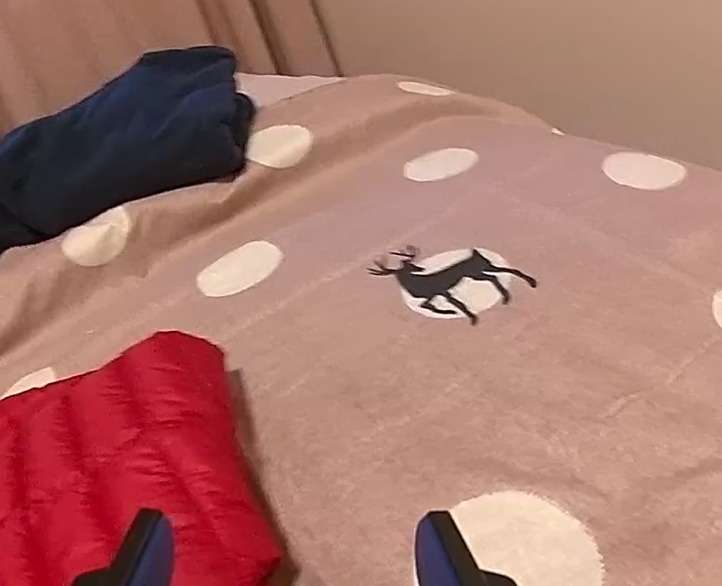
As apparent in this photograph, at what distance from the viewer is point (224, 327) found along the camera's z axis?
35.7 centimetres

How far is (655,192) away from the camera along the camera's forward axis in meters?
0.35

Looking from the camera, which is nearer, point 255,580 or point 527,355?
point 255,580

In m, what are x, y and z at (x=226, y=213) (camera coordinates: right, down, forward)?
(-0.119, -0.073, 0.492)

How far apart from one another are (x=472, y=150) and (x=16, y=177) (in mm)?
429

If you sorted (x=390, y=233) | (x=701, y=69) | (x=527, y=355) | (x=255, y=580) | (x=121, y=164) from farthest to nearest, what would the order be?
1. (x=701, y=69)
2. (x=121, y=164)
3. (x=390, y=233)
4. (x=527, y=355)
5. (x=255, y=580)

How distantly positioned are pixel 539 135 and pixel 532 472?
14.53 inches

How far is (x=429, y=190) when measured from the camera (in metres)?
0.44

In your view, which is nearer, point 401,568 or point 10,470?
point 401,568

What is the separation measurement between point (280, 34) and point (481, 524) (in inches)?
53.20

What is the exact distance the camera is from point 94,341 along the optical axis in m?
0.39

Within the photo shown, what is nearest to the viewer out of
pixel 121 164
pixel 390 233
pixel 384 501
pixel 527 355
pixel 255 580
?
pixel 255 580

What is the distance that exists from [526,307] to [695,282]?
0.10 meters

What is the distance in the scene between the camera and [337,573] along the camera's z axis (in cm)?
18.9

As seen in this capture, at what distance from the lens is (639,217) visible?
0.33 metres

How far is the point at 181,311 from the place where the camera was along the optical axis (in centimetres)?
39.2

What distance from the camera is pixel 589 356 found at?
24.6 cm

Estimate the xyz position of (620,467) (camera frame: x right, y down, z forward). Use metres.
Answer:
(0.101, 0.062, 0.192)

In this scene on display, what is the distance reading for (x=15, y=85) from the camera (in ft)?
3.30

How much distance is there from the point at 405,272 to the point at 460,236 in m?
0.05

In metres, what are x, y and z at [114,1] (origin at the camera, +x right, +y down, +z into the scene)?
(-0.524, -0.684, 1.063)

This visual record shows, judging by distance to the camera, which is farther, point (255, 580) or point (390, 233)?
point (390, 233)

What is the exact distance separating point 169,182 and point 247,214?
0.08 meters
